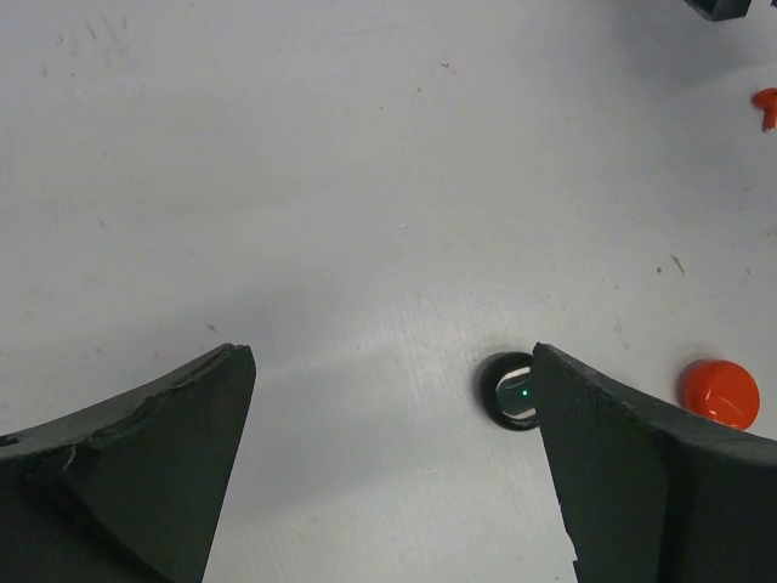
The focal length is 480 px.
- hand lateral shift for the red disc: Right: 21.5cm
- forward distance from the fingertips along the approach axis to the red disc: 7.2cm
